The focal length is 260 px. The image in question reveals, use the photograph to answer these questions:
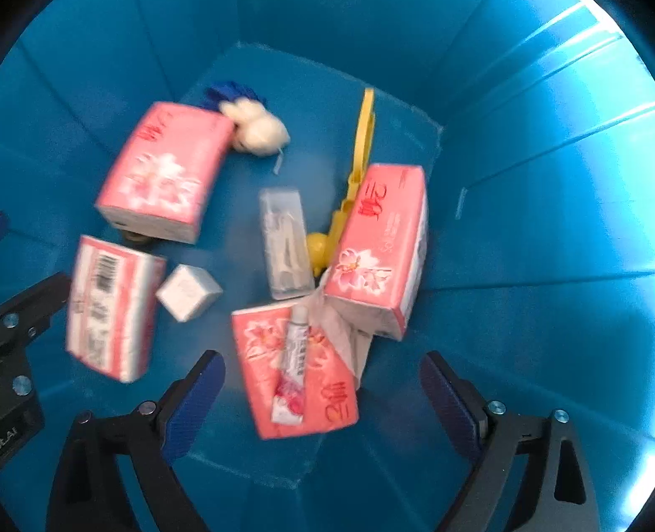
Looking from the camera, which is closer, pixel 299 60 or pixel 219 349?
pixel 219 349

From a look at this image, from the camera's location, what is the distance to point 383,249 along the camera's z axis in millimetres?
153

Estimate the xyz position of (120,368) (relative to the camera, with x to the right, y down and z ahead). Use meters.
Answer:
(-0.165, 0.079, 0.144)

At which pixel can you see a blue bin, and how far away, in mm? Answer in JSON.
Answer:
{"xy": [536, 253], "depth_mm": 111}

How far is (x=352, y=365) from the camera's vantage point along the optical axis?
0.600 feet

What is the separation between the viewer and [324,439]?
221mm

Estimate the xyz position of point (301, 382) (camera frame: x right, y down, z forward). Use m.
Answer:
(-0.018, 0.083, 0.171)

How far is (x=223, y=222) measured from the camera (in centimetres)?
22.7

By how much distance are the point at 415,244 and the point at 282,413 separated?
14.9 centimetres

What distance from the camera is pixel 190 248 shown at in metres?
0.218

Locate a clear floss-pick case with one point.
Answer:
(285, 241)

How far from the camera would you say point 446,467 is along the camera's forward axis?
0.326ft

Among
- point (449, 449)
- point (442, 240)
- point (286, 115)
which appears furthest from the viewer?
point (286, 115)

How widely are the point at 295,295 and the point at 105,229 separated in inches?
8.52

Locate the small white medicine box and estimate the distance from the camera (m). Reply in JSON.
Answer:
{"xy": [188, 292], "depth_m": 0.165}

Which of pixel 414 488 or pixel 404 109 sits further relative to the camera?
pixel 404 109

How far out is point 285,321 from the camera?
7.00 inches

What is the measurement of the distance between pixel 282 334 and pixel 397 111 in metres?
0.291

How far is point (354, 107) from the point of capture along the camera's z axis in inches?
10.43

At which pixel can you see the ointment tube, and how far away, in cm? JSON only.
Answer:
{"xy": [291, 362], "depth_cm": 16.9}

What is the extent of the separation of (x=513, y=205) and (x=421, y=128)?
0.637 feet
